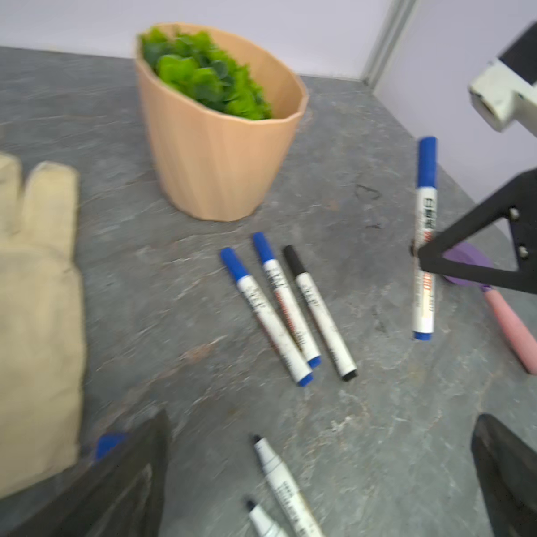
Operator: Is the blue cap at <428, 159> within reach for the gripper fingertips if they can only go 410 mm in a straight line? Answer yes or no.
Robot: yes
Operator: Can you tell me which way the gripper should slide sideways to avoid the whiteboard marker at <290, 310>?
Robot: right
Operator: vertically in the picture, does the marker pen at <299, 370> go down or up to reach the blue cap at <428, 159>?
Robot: up
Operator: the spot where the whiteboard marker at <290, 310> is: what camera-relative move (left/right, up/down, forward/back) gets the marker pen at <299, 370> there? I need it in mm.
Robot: left 9; up 42; forward 27
